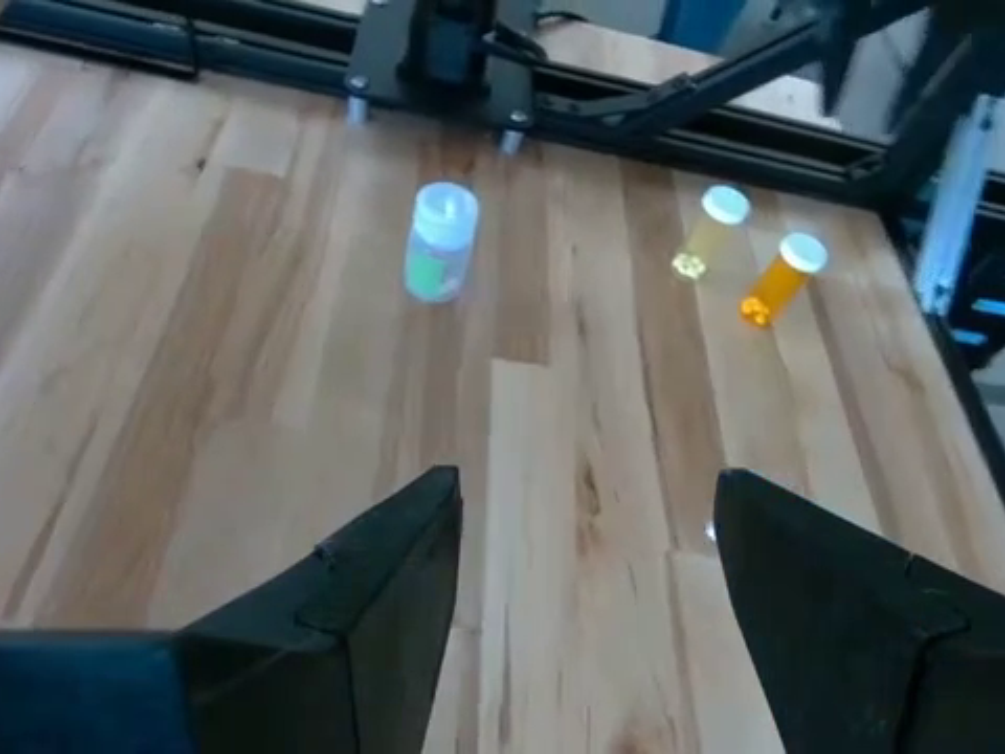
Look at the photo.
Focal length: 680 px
Question: Looking at the front of a transparency of this image, is the small white-capped bottle at 444,220 on the left or right of the yellow bottle at 802,254?
Answer: Left

Question: In this photo, which edge of the yellow bottle at 802,254 faces toward the small white-capped bottle at 444,220: right or left?
Answer: Left

